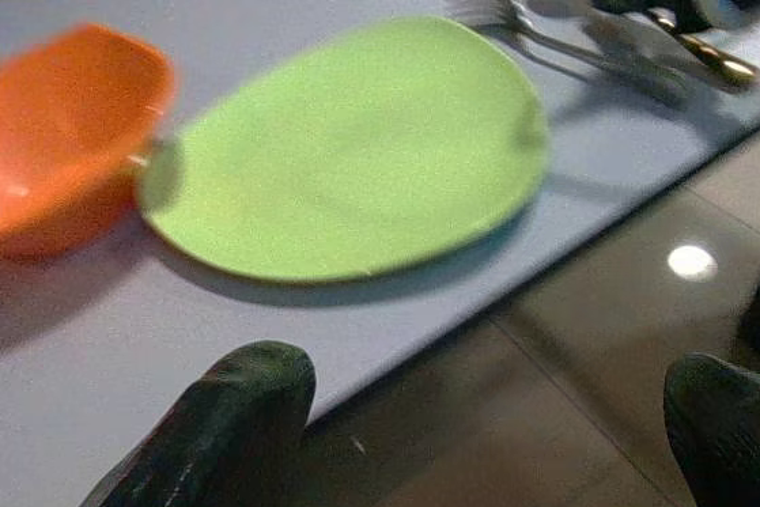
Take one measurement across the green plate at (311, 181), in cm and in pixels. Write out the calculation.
True size ≈ 20.9 cm
Endpoints: (173, 244), (529, 83)
Apparent size = √((529 - 173)² + (244 - 83)²) = 391 px
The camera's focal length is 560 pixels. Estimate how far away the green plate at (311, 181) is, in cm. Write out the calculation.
Depth = focal length × true size / apparent size = 560 × 20.9 / 391 = 29.9 cm
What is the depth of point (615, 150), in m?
0.280
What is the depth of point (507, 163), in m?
0.276
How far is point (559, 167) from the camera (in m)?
0.279
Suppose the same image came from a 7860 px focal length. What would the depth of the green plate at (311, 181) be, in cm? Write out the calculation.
Depth = focal length × true size / apparent size = 7860 × 20.9 / 391 = 420.1 cm
